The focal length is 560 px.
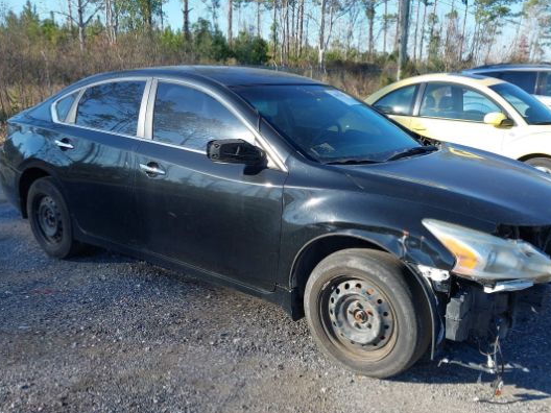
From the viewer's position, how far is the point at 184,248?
12.9ft

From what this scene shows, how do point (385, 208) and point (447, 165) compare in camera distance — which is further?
point (447, 165)

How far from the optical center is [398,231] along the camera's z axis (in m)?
2.95

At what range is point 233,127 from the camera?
3.70m

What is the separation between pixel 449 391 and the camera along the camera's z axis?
10.1 feet

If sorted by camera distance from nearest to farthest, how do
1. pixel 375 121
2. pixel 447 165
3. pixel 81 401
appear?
pixel 81 401
pixel 447 165
pixel 375 121

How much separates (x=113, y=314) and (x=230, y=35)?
37467 millimetres

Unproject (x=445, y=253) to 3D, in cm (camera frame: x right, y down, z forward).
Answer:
(85, 24, 280)

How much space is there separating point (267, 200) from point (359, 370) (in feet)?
3.72

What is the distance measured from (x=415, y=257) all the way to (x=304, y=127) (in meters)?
1.30

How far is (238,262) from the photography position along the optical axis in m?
3.64

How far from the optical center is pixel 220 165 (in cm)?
366

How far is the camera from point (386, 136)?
4158 millimetres

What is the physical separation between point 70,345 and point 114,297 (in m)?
0.73

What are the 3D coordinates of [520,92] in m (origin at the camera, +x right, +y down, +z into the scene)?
(3.27, -1.52, 7.45)

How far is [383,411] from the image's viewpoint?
2894 mm

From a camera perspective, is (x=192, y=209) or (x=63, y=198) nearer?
(x=192, y=209)

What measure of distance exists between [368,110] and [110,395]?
285cm

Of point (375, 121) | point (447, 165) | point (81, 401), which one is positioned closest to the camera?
point (81, 401)

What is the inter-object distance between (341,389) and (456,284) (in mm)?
868

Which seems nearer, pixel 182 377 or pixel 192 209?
pixel 182 377

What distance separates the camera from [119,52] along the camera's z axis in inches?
837

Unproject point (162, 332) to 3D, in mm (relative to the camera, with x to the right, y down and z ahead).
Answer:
(-747, 831, 3734)
